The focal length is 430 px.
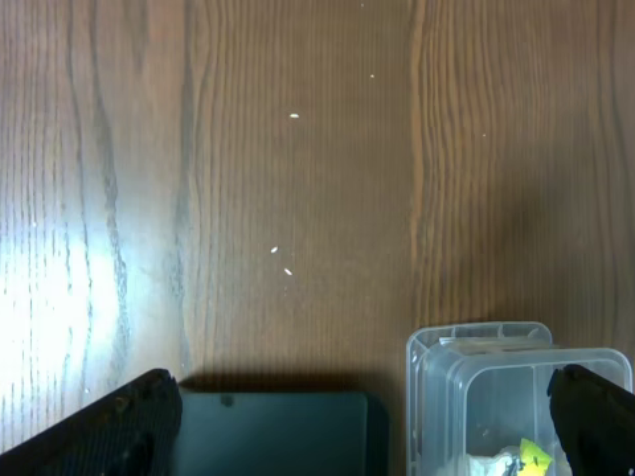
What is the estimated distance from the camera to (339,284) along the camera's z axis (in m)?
0.372

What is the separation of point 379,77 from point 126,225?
24.7 cm

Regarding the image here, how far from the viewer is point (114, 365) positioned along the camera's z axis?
0.350m

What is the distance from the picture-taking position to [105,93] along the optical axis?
356mm

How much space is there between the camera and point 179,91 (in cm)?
36.3

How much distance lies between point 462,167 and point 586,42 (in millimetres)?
194

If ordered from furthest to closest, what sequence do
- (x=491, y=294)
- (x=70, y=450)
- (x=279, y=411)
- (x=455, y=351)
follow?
(x=491, y=294)
(x=279, y=411)
(x=455, y=351)
(x=70, y=450)

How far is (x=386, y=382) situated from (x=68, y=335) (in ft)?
0.848

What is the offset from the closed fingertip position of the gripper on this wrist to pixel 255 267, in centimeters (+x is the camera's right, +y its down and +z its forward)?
(-5.9, -0.9, 27.0)

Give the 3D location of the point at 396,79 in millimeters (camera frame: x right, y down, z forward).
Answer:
(72, -143, 385)

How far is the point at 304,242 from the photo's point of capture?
0.370 meters

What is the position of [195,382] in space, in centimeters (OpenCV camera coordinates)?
(-9.7, 11.7, 35.7)

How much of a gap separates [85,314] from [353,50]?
12.23 inches

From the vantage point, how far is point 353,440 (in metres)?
0.366

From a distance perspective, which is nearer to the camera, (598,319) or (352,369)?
(352,369)

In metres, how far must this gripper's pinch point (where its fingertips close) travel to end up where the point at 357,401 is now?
0.293

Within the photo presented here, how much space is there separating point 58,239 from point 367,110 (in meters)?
0.270

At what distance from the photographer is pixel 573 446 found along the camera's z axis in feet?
0.268

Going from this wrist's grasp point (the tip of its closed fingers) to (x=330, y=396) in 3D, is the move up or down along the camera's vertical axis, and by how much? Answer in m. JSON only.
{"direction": "down", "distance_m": 0.100}

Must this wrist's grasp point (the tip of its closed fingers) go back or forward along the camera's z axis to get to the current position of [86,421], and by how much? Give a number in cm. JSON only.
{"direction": "back", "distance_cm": 2.2}

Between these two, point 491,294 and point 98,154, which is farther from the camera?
point 491,294

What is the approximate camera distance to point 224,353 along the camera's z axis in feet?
1.181

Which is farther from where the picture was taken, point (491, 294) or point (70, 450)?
point (491, 294)

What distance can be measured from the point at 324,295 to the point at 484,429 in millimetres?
195

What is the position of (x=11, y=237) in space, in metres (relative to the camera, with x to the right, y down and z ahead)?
(-0.229, 0.000, 0.346)

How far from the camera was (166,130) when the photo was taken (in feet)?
1.184

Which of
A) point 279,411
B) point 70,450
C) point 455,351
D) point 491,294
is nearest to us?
point 70,450
